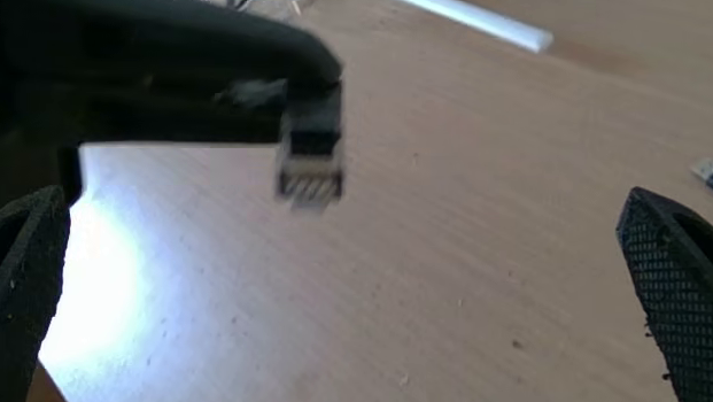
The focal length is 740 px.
Query: I want to know how far the point at (x=373, y=36) is from the camera. Roughly is fine. Spell it out.
Result: sixty-one centimetres
Query: I want to know how far the point at (x=456, y=346) is from the camera. Roughly is fine. Spell it out.
Result: forty-three centimetres
Query: I want to know how far the point at (x=656, y=24) is from the camera. Roughly is fine. Spell it out.
Result: forty-nine centimetres
Query: I want to know how far the point at (x=483, y=168) is from the camera. Roughly is fine. Spell it out.
Result: forty-nine centimetres
Query: I want to know how far the point at (x=457, y=276) is from the camera. Roughly is fine. Spell it out.
Result: forty-five centimetres
